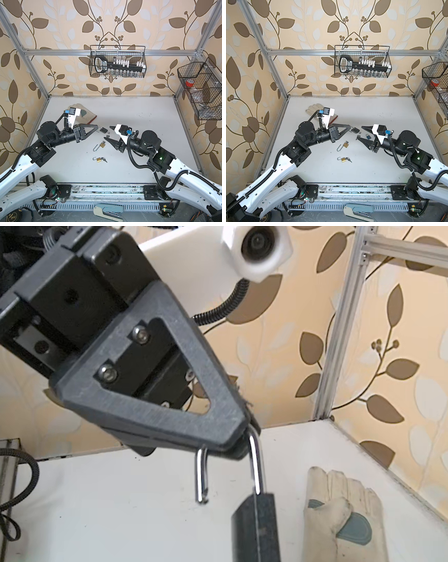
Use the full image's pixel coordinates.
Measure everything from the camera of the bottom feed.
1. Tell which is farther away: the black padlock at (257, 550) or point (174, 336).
My answer is point (174, 336).
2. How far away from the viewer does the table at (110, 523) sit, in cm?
Around 54 centimetres.
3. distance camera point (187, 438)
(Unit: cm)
That's 13 centimetres.
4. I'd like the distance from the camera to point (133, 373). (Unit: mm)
156 millimetres or so.
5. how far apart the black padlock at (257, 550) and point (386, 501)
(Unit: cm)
Somewhere around 65 centimetres.
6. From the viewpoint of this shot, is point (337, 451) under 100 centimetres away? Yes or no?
Yes
